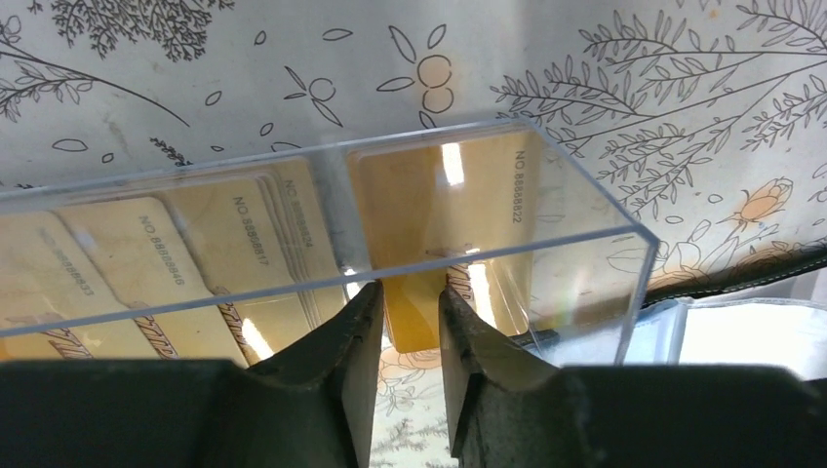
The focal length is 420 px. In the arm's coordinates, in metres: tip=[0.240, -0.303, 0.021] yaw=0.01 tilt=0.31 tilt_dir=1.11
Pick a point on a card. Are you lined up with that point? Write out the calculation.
Card: pixel (125, 233)
Spot straight below the gripper: (409, 291)
Offset right in the picture ≈ -0.081 m
Offset up in the picture ≈ 0.035 m
Picture right, in the arm's axes = (cos(yaw), sin(yaw)) = (cos(0.01), sin(0.01)) = (1.000, 0.010)
Picture up, in the arm's axes = (-sin(yaw), cos(yaw)) = (-0.010, 1.000)
Move = offset right × picture right + offset up × picture up = -0.081 × (1.000, 0.010) + 0.035 × (-0.010, 1.000) = (-0.081, 0.034) m
Goal = tip + move = (0.240, -0.303) + (-0.081, 0.034) = (0.159, -0.269) m
Distance to move = √((-0.081)² + 0.034²) = 0.088 m
Lined up (within 0.02 m)? 0.088 ≥ 0.02, so no
